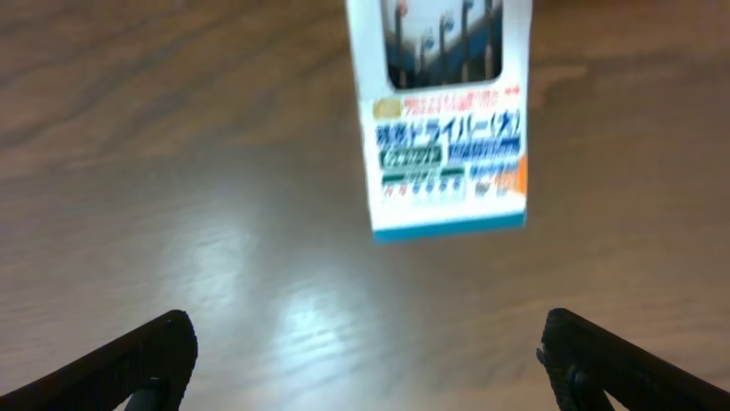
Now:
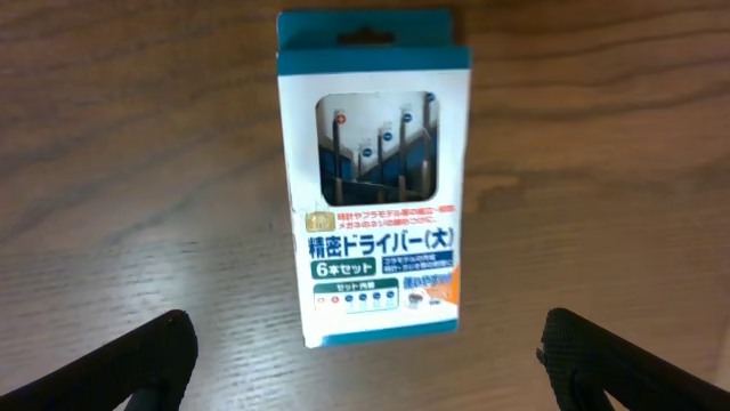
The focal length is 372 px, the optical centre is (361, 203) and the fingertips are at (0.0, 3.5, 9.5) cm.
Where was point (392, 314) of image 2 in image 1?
[459, 206]
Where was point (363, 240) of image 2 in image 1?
[429, 126]
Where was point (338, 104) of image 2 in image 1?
out of view
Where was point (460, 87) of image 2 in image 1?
out of view
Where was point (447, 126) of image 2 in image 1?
[511, 1]
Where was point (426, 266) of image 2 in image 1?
[492, 153]
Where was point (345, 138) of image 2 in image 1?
[407, 31]
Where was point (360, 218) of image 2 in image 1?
[425, 104]
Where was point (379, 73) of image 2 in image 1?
out of view
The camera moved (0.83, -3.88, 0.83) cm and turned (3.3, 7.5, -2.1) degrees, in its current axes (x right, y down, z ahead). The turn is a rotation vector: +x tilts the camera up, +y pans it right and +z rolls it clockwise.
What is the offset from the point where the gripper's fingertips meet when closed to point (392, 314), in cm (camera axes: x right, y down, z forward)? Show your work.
Same point in image 1: (459, 206)
Lens distortion: small
Without the rotation = (459, 206) rotated by (-3.3, -7.5, 2.1) degrees = (408, 230)
Disparity in y = 230 - 314 = -84 px
Pixels from centre = 230 - 203 = 27 px
Depth = (focal length * move down - pixels from centre * move ahead) / disparity = (372 * (-3.88) - 27 * 0.83) / (-84) = (-1443.36 - 22.41) / (-84) = -1465.77 / (-84) = 17.4 cm
Right of the camera = (x - centre x) * depth / focal length = (392 - 361) * 17.4 / 372 = 1.4 cm
Down from the camera = (y - centre y) * depth / focal length = (314 - 203) * 17.4 / 372 = 5.2 cm
From the fingertips = (right, down, depth) - fingertips = (1.4, 5.2, 17.4) - (0.0, 3.5, 9.5) = (1.4, 1.7, 7.9) cm
If I closed now, would that point be between the fingertips? no
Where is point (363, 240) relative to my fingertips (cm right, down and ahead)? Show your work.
Same point in image 1: (429, 126)
Lens distortion: small
Without the rotation = (429, 126) rotated by (-3.3, -7.5, 2.1) degrees = (381, 151)
Disparity in y = 151 - 240 = -89 px
Pixels from centre = 151 - 203 = -52 px
Depth = (focal length * move down - pixels from centre * move ahead) / disparity = (372 * (-3.88) - (-52) * 0.83) / (-89) = (-1443.36 - (-43.16)) / (-89) = -1400.2 / (-89) = 15.7 cm
Right of the camera = (x - centre x) * depth / focal length = (363 - 361) * 15.7 / 372 = 0.1 cm
Down from the camera = (y - centre y) * depth / focal length = (240 - 203) * 15.7 / 372 = 1.6 cm
From the fingertips = (right, down, depth) - fingertips = (0.1, 1.6, 15.7) - (0.0, 3.5, 9.5) = (0.1, -1.9, 6.2) cm
If I closed now, would that point be between the fingertips? no
